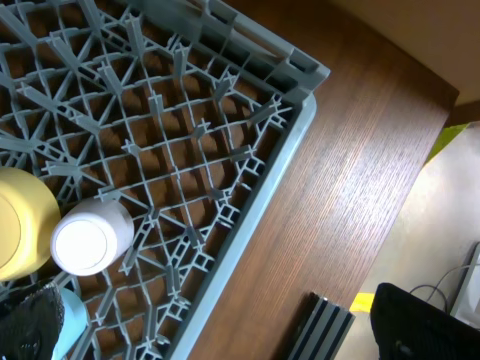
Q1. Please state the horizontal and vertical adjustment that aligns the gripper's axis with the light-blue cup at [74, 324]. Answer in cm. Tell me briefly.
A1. Go 14.7 centimetres left and 20.5 centimetres down.

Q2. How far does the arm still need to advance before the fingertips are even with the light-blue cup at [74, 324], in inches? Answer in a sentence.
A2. The approach-axis offset between the TCP and the light-blue cup at [74, 324] is 6.6 inches.

